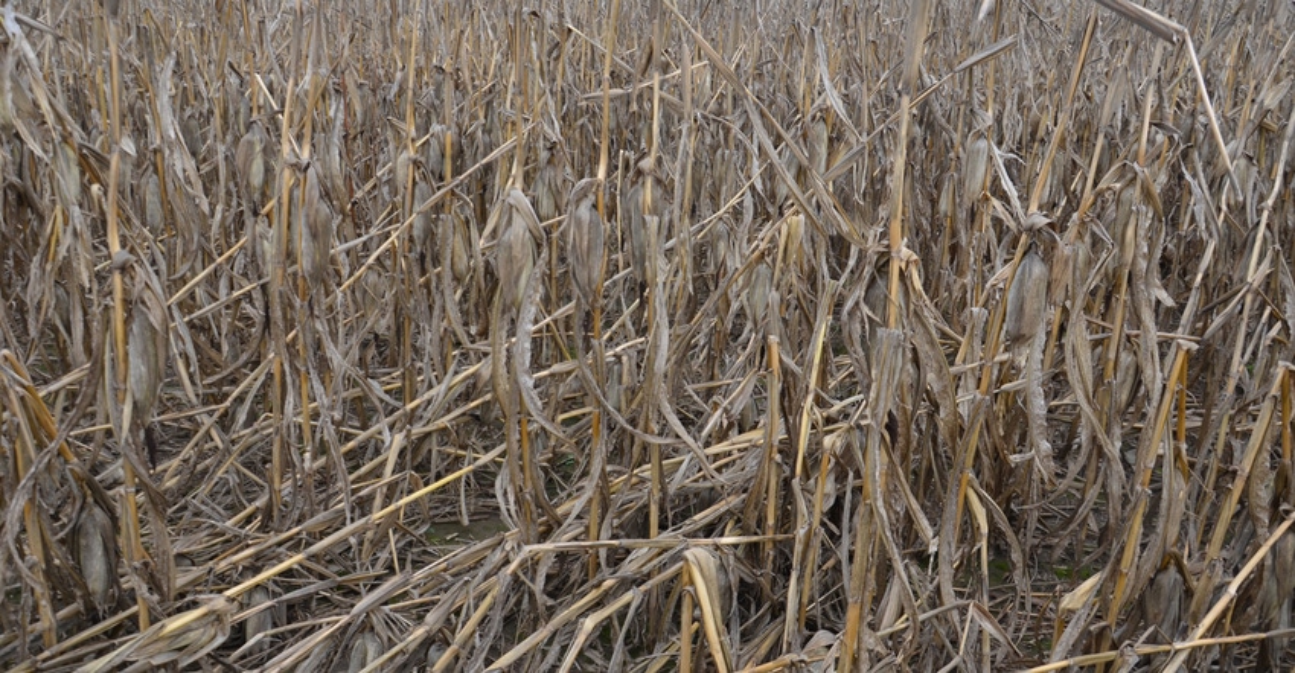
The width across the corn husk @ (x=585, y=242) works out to 0.06 m.
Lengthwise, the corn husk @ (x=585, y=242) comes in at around 0.22 m.
